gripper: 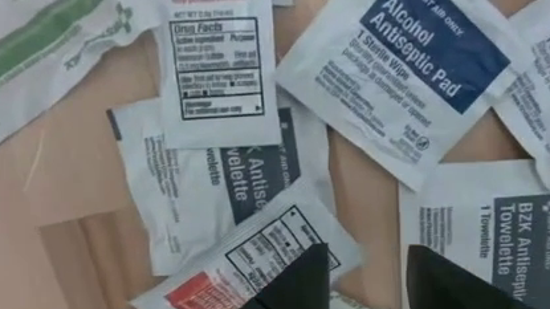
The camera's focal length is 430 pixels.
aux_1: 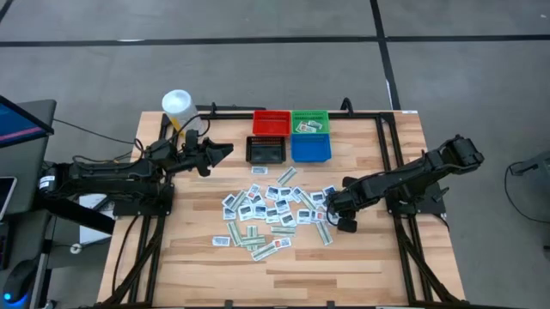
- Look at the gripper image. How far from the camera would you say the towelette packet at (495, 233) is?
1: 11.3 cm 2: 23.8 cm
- 1: 11.3 cm
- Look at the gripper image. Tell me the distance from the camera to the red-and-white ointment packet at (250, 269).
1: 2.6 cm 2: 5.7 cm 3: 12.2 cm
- 3: 12.2 cm
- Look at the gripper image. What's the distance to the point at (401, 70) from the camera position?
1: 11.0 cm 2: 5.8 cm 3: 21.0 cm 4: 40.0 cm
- 1: 11.0 cm
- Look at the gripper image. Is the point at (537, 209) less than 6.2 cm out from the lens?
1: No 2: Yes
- 1: No
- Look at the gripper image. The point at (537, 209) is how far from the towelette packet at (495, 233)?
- 1.4 cm
